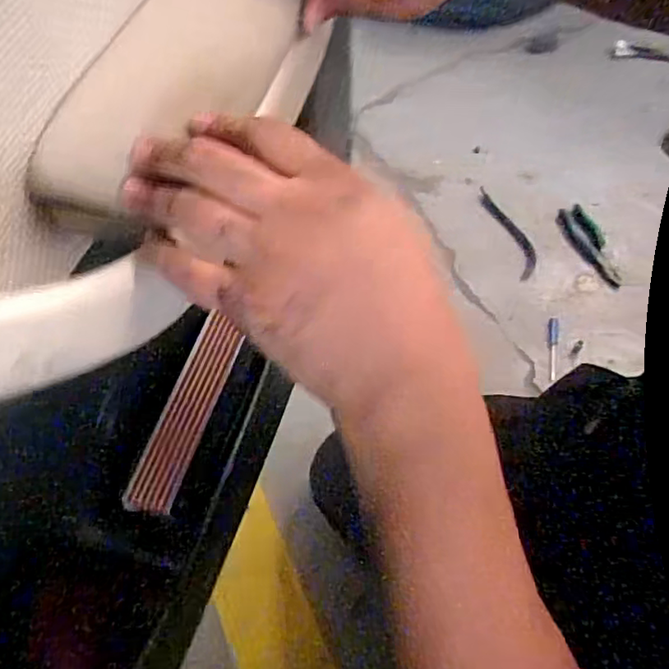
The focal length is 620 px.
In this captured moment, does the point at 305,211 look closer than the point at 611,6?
Yes

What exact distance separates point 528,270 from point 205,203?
105.5 centimetres

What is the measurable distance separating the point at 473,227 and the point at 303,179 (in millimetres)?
1082

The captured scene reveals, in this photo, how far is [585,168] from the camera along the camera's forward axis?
1327mm

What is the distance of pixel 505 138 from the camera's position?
1383 millimetres

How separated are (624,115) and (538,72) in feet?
0.737

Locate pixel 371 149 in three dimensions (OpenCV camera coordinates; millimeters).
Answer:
(84, -417, 1384)

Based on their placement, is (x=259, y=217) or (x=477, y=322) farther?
(x=477, y=322)

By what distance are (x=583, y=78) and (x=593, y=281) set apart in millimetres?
533

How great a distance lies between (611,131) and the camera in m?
1.344

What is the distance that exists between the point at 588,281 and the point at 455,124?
490mm

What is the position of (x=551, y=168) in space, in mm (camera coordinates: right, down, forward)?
(472, -361, 1336)

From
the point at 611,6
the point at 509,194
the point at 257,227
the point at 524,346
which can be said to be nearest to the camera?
the point at 257,227

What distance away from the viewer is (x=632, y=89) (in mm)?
1341

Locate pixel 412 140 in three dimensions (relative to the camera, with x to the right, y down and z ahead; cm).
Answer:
(17.7, -44.1, 140.2)

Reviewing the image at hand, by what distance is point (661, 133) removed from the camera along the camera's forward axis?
1.316 metres

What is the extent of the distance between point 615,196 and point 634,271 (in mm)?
210

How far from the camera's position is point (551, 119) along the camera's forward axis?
1375mm

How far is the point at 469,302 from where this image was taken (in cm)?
117.2

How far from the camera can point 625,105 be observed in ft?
4.418

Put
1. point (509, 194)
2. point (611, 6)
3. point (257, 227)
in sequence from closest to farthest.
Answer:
point (257, 227)
point (611, 6)
point (509, 194)

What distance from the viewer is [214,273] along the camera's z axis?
9.92 inches
